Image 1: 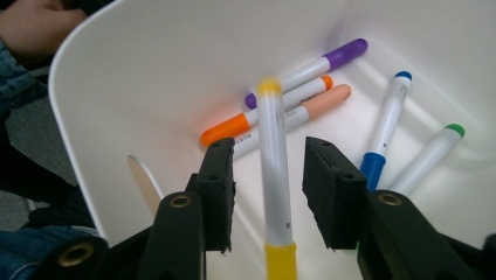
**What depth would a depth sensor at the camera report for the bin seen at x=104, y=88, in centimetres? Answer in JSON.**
{"value_cm": 13.7}

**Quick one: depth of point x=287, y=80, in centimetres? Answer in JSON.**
{"value_cm": 23.8}

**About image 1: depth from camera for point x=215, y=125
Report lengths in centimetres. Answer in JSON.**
{"value_cm": 23.8}

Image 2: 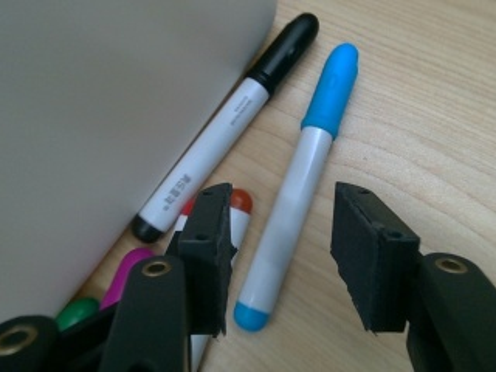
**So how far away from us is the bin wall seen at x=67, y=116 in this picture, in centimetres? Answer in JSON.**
{"value_cm": 8.9}

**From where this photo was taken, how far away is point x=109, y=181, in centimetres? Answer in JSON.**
{"value_cm": 12.1}

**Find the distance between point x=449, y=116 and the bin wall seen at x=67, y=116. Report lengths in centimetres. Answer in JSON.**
{"value_cm": 15.7}

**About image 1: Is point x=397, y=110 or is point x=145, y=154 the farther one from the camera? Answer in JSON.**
{"value": "point x=397, y=110"}

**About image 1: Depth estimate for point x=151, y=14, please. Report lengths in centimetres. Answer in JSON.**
{"value_cm": 13.4}

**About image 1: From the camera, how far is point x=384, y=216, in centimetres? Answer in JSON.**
{"value_cm": 6.1}

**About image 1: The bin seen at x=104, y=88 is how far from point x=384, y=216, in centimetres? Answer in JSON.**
{"value_cm": 14.2}

